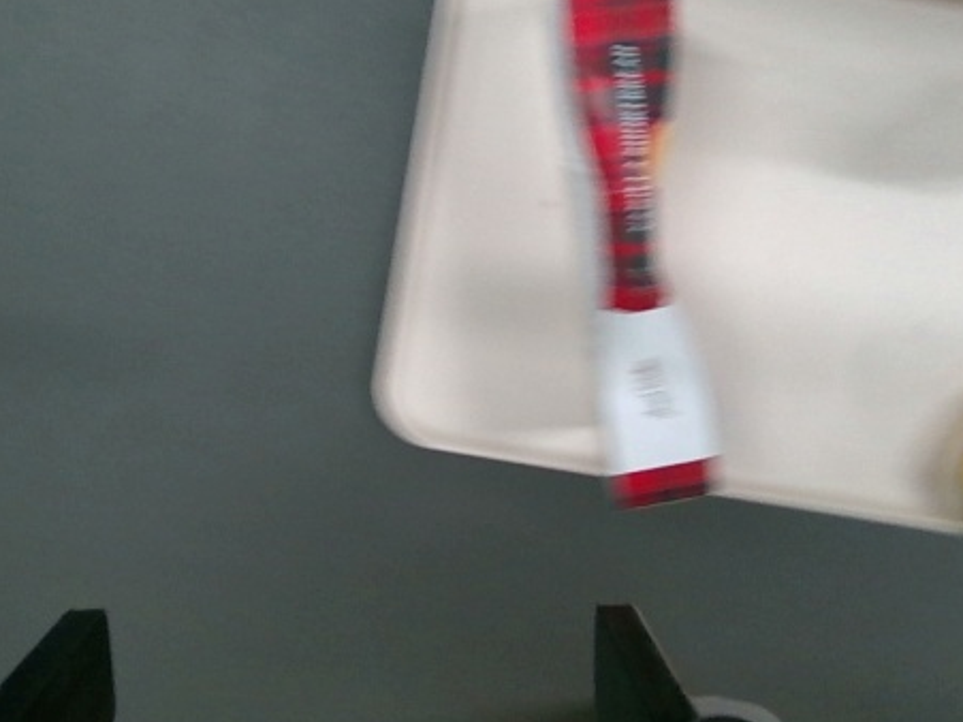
sideways move to the tray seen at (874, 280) - 253 mm to the right.
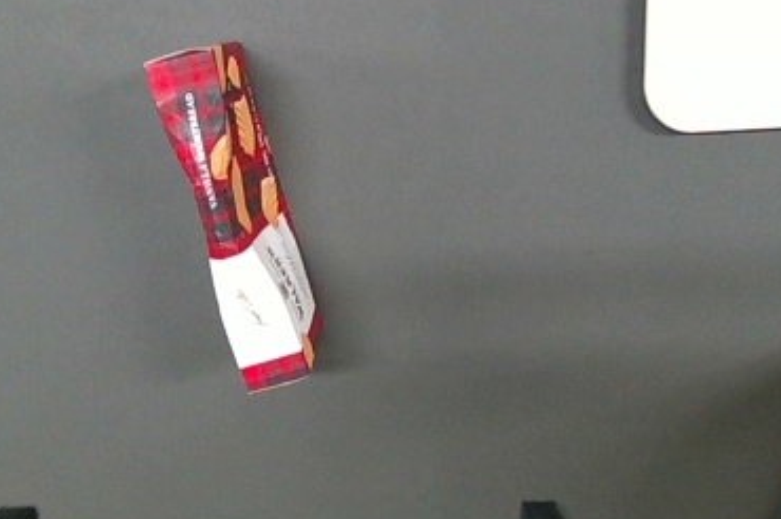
sideways move to the tartan red cookie box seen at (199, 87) - 64 mm to the left.
